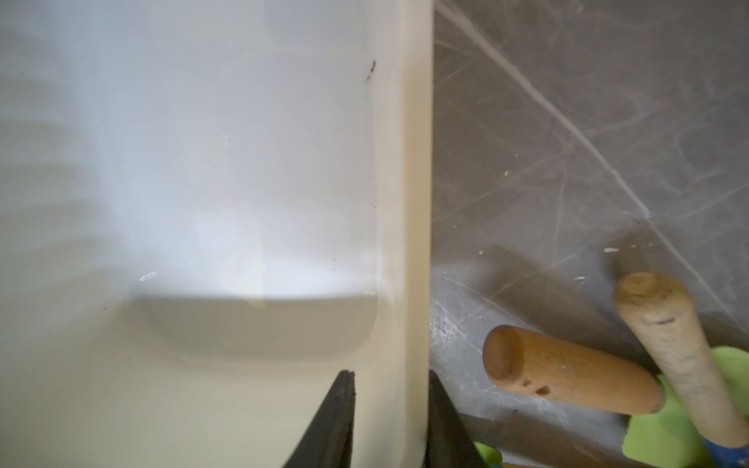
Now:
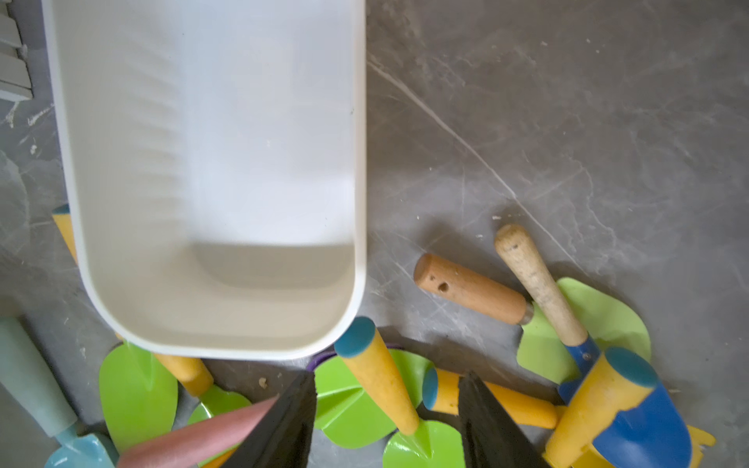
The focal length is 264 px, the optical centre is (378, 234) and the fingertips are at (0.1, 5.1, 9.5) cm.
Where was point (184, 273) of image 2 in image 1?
[124, 347]
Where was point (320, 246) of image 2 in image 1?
[330, 299]
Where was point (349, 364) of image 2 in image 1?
out of view
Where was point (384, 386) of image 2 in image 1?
out of view
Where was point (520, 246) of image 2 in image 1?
[678, 320]
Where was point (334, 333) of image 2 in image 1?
out of view
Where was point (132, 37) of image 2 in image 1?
out of view
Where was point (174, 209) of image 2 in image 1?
[95, 254]
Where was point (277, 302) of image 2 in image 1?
[271, 383]
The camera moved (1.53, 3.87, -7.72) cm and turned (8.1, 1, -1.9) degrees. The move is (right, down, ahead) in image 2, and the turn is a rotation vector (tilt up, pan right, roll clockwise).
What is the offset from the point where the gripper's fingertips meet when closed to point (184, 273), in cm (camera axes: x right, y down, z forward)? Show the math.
Match in image 1: (124, 347)
Lens distortion: small
With the camera's turn undone = (124, 347) rotated by (-8.1, -1, 1.9) degrees = (91, 387)
Shift in y = 387 − 273 = 114 px
Pixels from centre = 387 − 234 = 153 px
Depth = (focal length × move down − pixels from centre × move ahead) / shift = (264 × 3.87 − 153 × (-7.72)) / 114 = (1021.68 − (-1181.16)) / 114 = 2202.84 / 114 = 19.3 cm
Right of the camera ≈ -14.3 cm
Down from the camera ≈ 2.7 cm
From the fingertips = (right, down, depth) − fingertips = (-14.3, 2.7, 19.3) − (0.1, 5.1, 9.5) = (-14.4, -2.4, 9.8) cm
Would the fingertips close on that exact spot? no
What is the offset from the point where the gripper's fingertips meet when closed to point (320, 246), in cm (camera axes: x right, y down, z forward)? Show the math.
Match in image 1: (330, 299)
Lens distortion: small
With the camera's turn undone = (330, 299) rotated by (-8.1, -1, 1.9) degrees = (320, 339)
Shift in y = 339 − 246 = 93 px
Pixels from centre = 339 − 234 = 105 px
Depth = (focal length × move down − pixels from centre × move ahead) / shift = (264 × 3.87 − 105 × (-7.72)) / 93 = (1021.68 − (-810.6)) / 93 = 1832.28 / 93 = 19.7 cm
Right of the camera = (x − centre x) × depth / focal length = (320 − 378) × 19.7 / 264 = -4.3 cm
Down from the camera = (y − centre y) × depth / focal length = (246 − 234) × 19.7 / 264 = 0.9 cm
From the fingertips = (right, down, depth) − fingertips = (-4.3, 0.9, 19.7) − (0.1, 5.1, 9.5) = (-4.4, -4.2, 10.2) cm
Would the fingertips close on that exact spot? no
